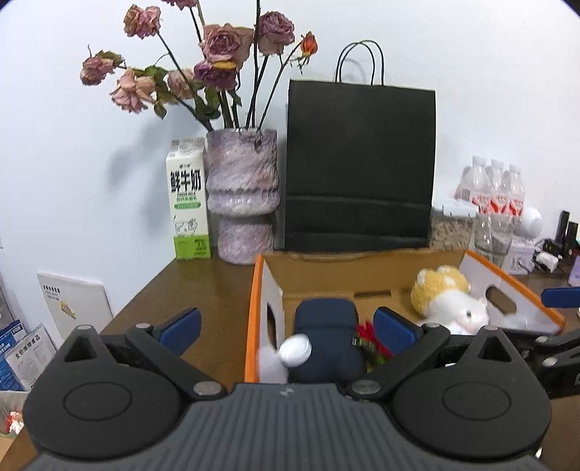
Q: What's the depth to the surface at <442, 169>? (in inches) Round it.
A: about 20 inches
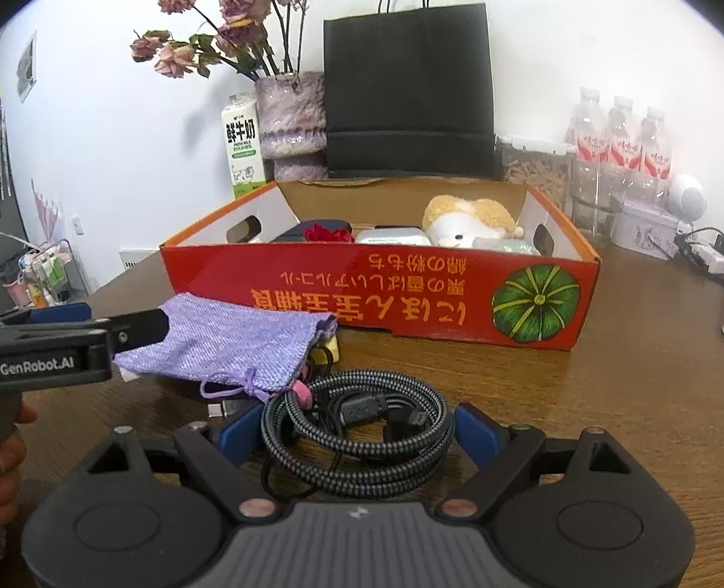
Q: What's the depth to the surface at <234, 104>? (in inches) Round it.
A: about 22 inches
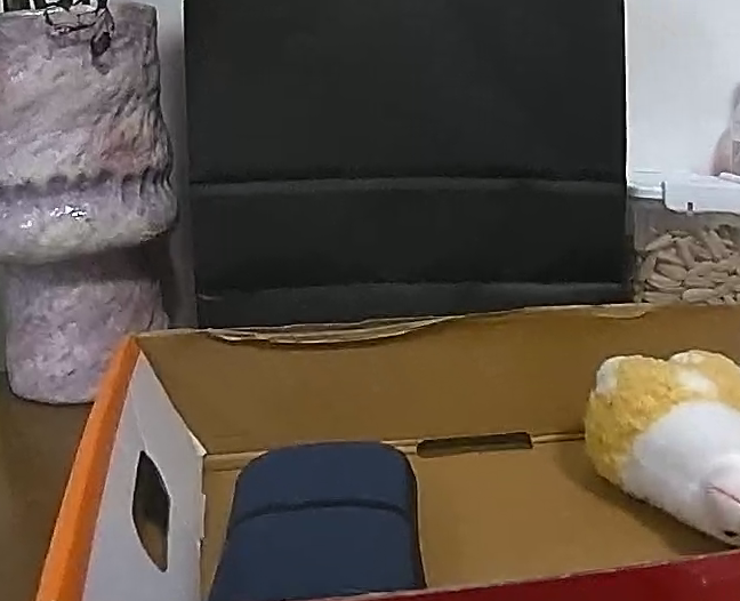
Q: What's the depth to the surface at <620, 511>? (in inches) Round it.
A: about 14 inches
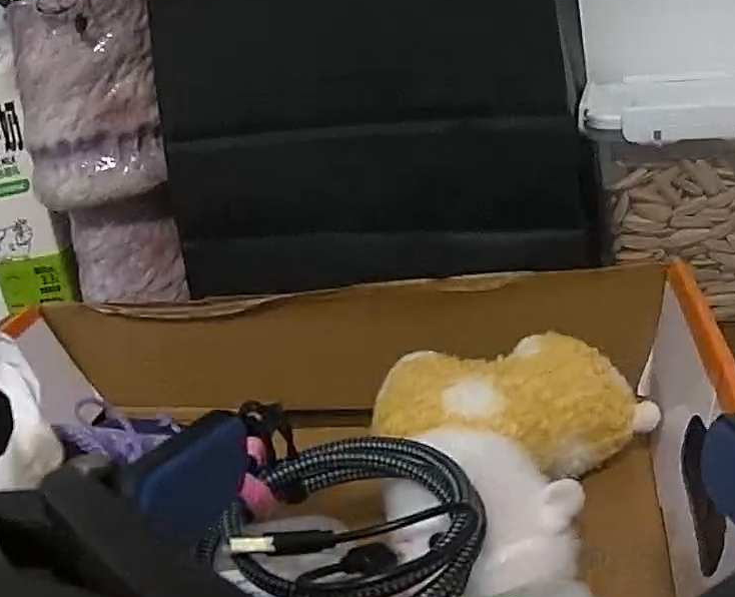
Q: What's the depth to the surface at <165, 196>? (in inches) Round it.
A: about 20 inches
